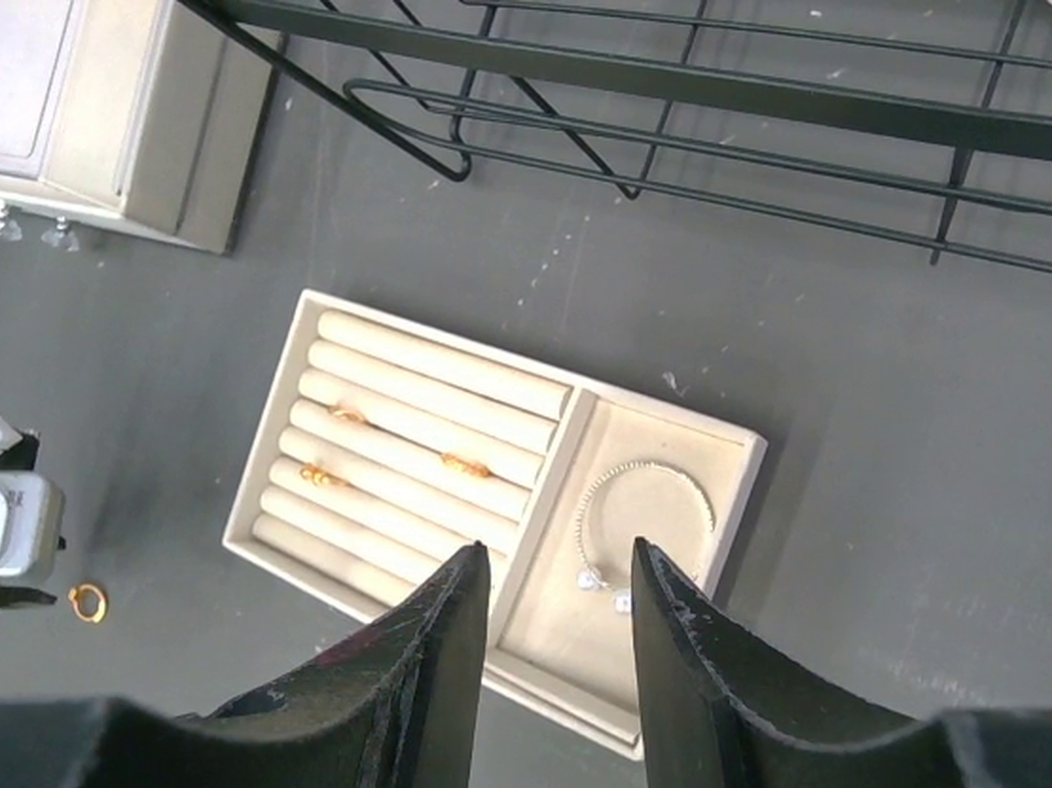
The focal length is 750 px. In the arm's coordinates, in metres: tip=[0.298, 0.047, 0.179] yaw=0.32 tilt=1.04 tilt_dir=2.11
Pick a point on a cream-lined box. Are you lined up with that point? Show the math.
Cream-lined box: pixel (412, 440)
Spot straight below the gripper: (699, 558)
Offset right in the image ≈ -0.135 m
Offset up in the image ≈ 0.054 m
Image right, in the arm's axes = (cos(yaw), sin(yaw)) = (cos(0.32), sin(0.32)) = (0.949, 0.315)
Image up, in the arm's axes = (-sin(yaw), cos(yaw)) = (-0.315, 0.949)
Move = offset right × image right + offset up × image up = -0.135 × (0.949, 0.315) + 0.054 × (-0.315, 0.949) = (-0.145, 0.009) m
New position = tip + move = (0.298, 0.047) + (-0.145, 0.009) = (0.153, 0.056) m
Length of the move = √((-0.145)² + 0.009²) = 0.145 m
Lined up (within 0.02 m)? 0.145 ≥ 0.02, so no
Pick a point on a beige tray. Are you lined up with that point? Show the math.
Beige tray: pixel (560, 658)
Spot straight below the gripper: (699, 558)
Offset right in the image ≈ -0.065 m
Offset up in the image ≈ -0.043 m
Image right, in the arm's axes = (cos(yaw), sin(yaw)) = (cos(0.32), sin(0.32)) = (0.949, 0.315)
Image up, in the arm's axes = (-sin(yaw), cos(yaw)) = (-0.315, 0.949)
Move = offset right × image right + offset up × image up = -0.065 × (0.949, 0.315) + (-0.043) × (-0.315, 0.949) = (-0.048, -0.061) m
New position = tip + move = (0.298, 0.047) + (-0.048, -0.061) = (0.250, -0.014) m
Length of the move = √((-0.048)² + (-0.061)²) = 0.078 m
Lined up (within 0.02 m)? 0.078 ≥ 0.02, so no
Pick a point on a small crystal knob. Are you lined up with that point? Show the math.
Small crystal knob: pixel (2, 226)
Spot straight below the gripper: (699, 558)
Offset right in the image ≈ -0.375 m
Offset up in the image ≈ 0.179 m
Image right, in the arm's axes = (cos(yaw), sin(yaw)) = (cos(0.32), sin(0.32)) = (0.949, 0.315)
Image up, in the arm's axes = (-sin(yaw), cos(yaw)) = (-0.315, 0.949)
Move = offset right × image right + offset up × image up = -0.375 × (0.949, 0.315) + 0.179 × (-0.315, 0.949) = (-0.412, 0.052) m
New position = tip + move = (0.298, 0.047) + (-0.412, 0.052) = (-0.114, 0.099) m
Length of the move = √((-0.412)² + 0.052²) = 0.415 m
Lined up (within 0.02 m)? 0.415 ≥ 0.02, so no
